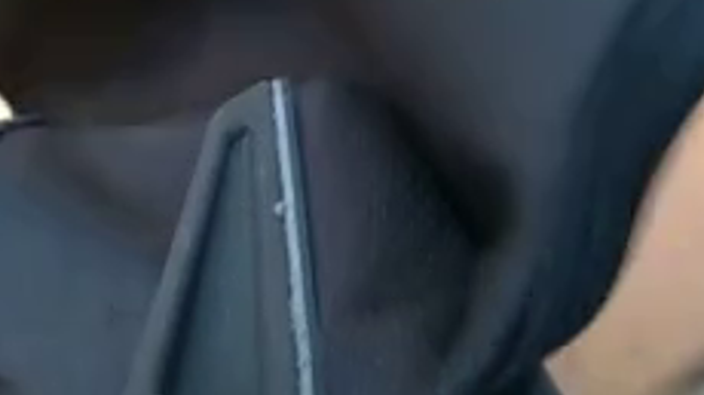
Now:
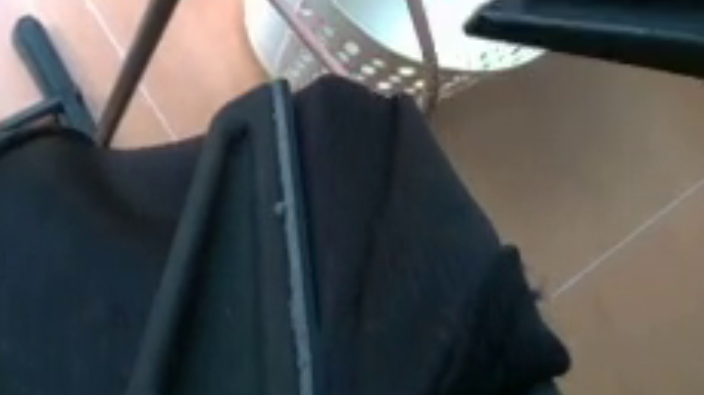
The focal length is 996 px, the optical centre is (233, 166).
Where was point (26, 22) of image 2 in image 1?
out of view
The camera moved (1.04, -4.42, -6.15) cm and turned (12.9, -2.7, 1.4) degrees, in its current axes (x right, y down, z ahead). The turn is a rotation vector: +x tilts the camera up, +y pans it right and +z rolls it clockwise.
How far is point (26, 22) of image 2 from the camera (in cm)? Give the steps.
Same point in image 1: out of view, so can't triangulate
Depth ~ 122.0 cm
